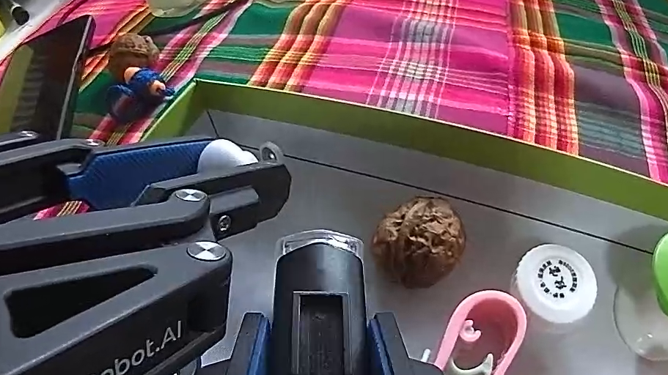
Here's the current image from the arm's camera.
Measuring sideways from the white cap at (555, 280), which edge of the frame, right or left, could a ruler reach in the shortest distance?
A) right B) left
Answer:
A
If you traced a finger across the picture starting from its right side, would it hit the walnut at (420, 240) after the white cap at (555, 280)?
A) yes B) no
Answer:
A
